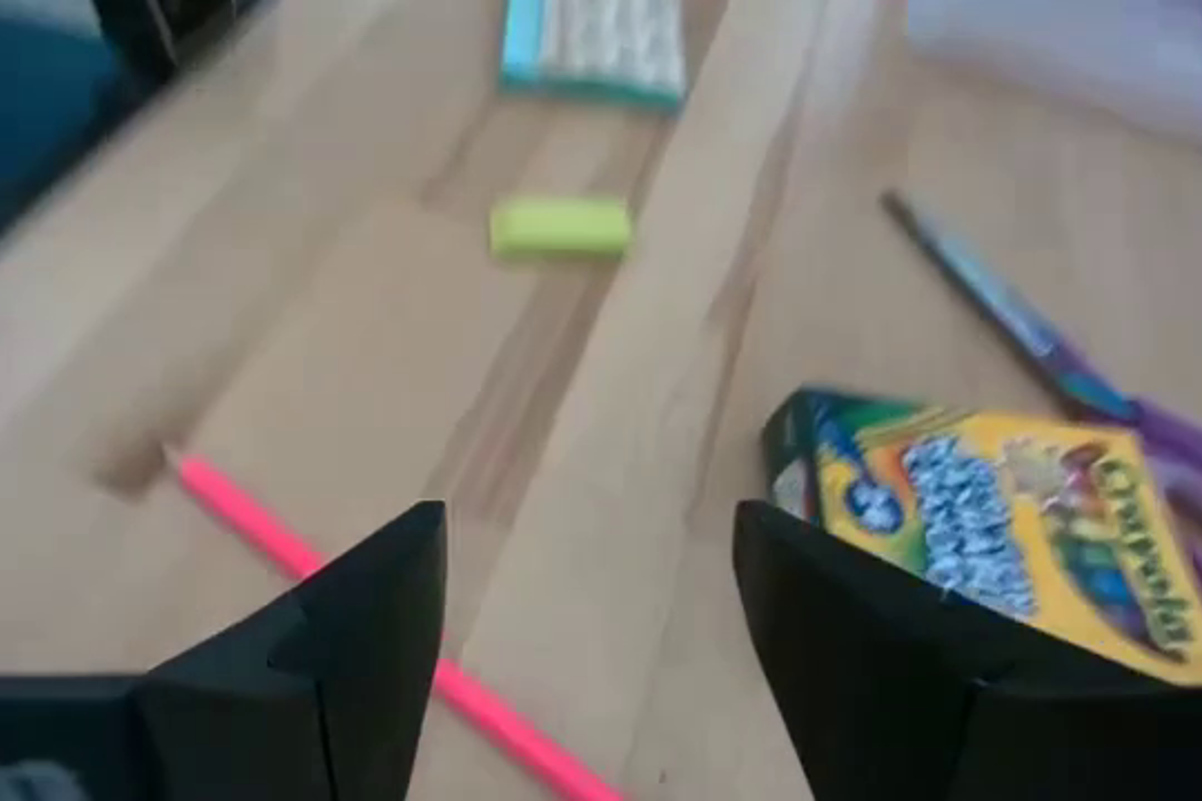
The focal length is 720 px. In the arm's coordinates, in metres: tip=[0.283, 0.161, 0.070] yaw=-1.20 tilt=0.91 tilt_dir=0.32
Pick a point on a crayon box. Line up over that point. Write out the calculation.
Crayon box: pixel (982, 523)
Where the gripper would land: (536, 654)
Gap right in the picture ≈ 0.113 m
Gap up in the picture ≈ 0.029 m
Picture right, in the arm's axes = (cos(yaw), sin(yaw)) = (cos(-1.20), sin(-1.20)) = (0.362, -0.932)
Picture up, in the arm's axes = (-sin(yaw), cos(yaw)) = (0.932, 0.362)
Move = gap right × picture right + gap up × picture up = 0.113 × (0.362, -0.932) + 0.029 × (0.932, 0.362) = (0.068, -0.095) m
Target = tip + move = (0.283, 0.161) + (0.068, -0.095) = (0.351, 0.066) m
Distance to move = √(0.068² + (-0.095)²) = 0.117 m
Already lined up (within 0.02 m)? 0.117 ≥ 0.02, so no
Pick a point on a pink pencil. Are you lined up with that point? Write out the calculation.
Pink pencil: pixel (270, 535)
Where the gripper would land: (536, 654)
Gap right in the picture ≈ -0.070 m
Gap up in the picture ≈ 0.027 m
Picture right, in the arm's axes = (cos(yaw), sin(yaw)) = (cos(-1.20), sin(-1.20)) = (0.362, -0.932)
Picture up, in the arm's axes = (-sin(yaw), cos(yaw)) = (0.932, 0.362)
Move = gap right × picture right + gap up × picture up = -0.070 × (0.362, -0.932) + 0.027 × (0.932, 0.362) = (0.000, 0.075) m
Target = tip + move = (0.283, 0.161) + (0.000, 0.075) = (0.283, 0.236) m
Distance to move = √(0.000² + 0.075²) = 0.075 m
Lined up (within 0.02 m)? 0.075 ≥ 0.02, so no
